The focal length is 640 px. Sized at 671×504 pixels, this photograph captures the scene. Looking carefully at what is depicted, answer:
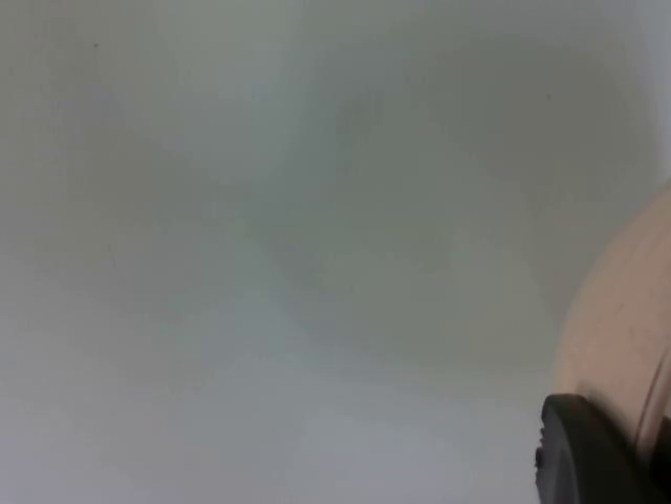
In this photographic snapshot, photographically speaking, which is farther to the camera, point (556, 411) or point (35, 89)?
point (35, 89)

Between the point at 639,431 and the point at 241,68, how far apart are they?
156 millimetres

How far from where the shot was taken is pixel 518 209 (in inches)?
9.07

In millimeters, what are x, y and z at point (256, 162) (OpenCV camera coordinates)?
(-27, -33, 209)

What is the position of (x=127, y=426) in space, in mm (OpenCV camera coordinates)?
(-70, 53, 213)

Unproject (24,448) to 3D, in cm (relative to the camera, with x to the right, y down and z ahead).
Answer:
(-10.0, 5.9, 20.6)

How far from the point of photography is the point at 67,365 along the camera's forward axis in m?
0.206

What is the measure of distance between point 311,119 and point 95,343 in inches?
3.95

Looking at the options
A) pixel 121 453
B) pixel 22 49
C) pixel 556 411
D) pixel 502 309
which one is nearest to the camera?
pixel 556 411

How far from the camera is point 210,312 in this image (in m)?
0.213

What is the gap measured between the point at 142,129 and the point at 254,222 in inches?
1.76

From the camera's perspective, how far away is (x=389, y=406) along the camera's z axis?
23.2 centimetres

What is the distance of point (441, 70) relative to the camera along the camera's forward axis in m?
0.219

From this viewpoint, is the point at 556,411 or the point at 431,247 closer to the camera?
the point at 556,411

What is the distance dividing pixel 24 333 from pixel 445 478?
0.154 meters

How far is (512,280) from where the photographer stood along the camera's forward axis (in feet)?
0.773

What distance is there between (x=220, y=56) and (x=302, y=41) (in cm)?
2.7

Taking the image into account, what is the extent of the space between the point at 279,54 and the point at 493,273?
0.349 feet

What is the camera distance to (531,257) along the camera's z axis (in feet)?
0.772

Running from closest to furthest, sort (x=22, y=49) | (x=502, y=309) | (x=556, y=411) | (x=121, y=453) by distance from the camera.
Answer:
(x=556, y=411) → (x=22, y=49) → (x=121, y=453) → (x=502, y=309)

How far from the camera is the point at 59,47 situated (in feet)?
0.631

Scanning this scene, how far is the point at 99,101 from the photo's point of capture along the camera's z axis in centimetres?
19.7

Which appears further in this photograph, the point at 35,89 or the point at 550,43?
the point at 550,43
